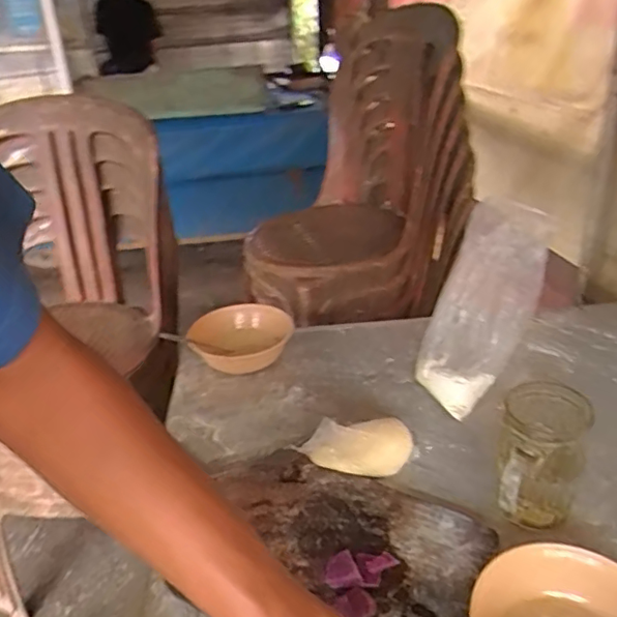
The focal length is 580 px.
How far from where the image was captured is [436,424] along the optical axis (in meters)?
0.693

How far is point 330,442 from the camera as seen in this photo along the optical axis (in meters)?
0.608

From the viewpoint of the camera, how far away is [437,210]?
124.4 cm

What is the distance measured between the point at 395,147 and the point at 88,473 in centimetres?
113.8

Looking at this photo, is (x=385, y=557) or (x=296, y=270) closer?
(x=385, y=557)

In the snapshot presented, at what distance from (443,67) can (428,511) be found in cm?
79.9

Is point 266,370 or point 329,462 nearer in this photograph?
point 329,462

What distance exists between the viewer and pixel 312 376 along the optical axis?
0.802 metres

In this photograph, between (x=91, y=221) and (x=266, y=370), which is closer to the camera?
(x=266, y=370)

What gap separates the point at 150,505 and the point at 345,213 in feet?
4.093

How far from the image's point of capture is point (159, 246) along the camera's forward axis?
1.195 meters

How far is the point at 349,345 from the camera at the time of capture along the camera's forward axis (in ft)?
2.814

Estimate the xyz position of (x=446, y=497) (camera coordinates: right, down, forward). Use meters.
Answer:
(0.141, 0.193, 0.594)

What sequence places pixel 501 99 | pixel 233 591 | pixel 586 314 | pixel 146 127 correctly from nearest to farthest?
pixel 233 591 < pixel 586 314 < pixel 146 127 < pixel 501 99

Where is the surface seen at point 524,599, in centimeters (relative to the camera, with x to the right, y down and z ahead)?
(17.8, 24.0, 48.0)

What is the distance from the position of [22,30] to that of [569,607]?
2654mm

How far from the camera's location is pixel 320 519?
56.6cm

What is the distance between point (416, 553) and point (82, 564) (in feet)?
3.951

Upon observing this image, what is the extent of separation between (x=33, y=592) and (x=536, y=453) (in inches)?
52.63

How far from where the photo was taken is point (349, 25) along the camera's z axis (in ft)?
7.828

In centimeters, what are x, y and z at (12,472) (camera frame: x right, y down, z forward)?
(-54.2, 30.1, 106.8)

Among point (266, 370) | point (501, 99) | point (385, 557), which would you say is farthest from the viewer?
point (501, 99)

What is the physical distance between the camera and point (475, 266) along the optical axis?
2.410ft
